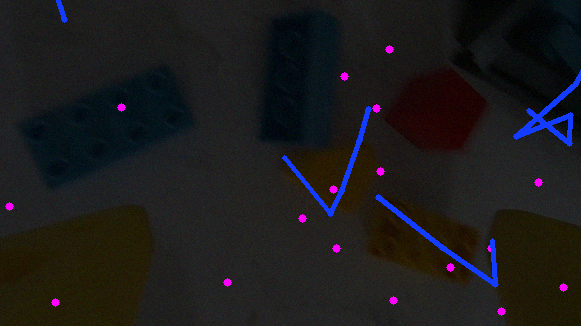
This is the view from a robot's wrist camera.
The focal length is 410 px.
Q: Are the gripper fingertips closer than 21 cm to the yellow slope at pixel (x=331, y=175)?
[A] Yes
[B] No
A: [A] Yes
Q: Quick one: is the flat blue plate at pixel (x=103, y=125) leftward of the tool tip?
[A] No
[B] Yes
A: [B] Yes
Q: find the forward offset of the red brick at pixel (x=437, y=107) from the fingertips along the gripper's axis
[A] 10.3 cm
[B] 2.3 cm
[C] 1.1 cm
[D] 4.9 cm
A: [A] 10.3 cm
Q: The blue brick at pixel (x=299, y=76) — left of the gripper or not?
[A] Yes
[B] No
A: [A] Yes
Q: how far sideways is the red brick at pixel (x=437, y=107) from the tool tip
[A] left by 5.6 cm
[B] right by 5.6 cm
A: [B] right by 5.6 cm
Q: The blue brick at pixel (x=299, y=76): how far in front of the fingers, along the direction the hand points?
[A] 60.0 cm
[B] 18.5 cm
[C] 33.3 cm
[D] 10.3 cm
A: [D] 10.3 cm
